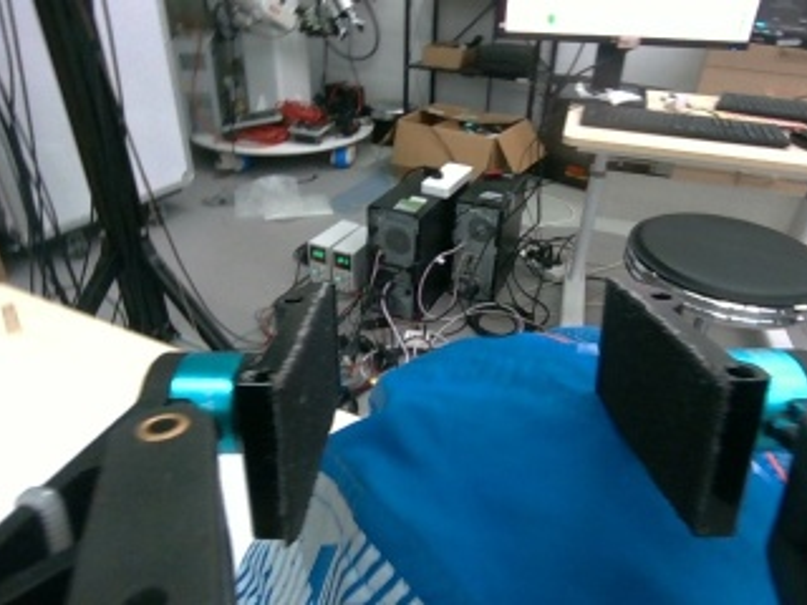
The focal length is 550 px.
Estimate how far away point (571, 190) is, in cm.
266.3
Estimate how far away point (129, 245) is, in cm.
134.9
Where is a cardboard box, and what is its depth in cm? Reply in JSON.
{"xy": [445, 132], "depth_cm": 245.6}
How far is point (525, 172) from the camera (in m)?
2.574
